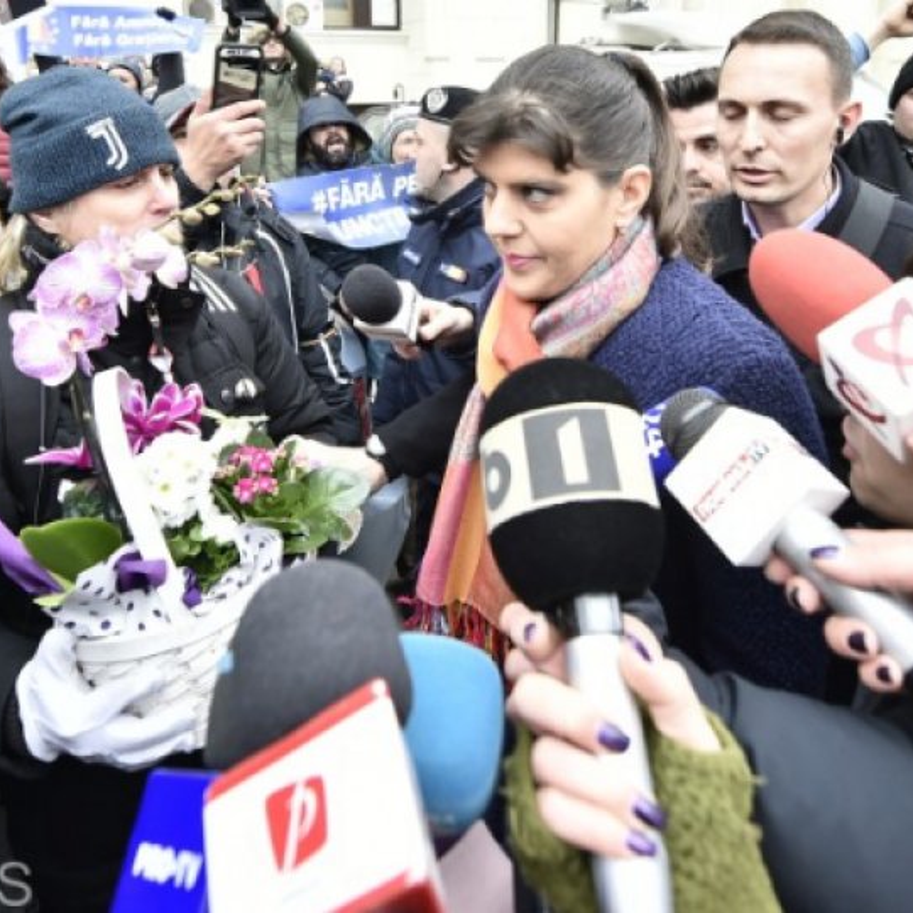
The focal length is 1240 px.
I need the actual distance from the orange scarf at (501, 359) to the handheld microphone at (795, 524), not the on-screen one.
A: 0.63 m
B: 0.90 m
A
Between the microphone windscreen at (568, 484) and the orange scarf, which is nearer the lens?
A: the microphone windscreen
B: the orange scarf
A
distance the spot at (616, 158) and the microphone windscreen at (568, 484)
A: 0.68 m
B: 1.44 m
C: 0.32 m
A
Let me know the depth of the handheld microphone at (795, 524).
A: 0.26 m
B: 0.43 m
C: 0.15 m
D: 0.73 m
D
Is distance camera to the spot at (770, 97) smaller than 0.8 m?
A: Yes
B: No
B
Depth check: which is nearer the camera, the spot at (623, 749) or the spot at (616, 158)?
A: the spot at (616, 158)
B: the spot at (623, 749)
B
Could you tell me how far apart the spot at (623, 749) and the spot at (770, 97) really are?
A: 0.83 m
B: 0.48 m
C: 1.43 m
C
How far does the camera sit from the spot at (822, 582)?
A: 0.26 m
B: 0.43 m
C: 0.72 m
C
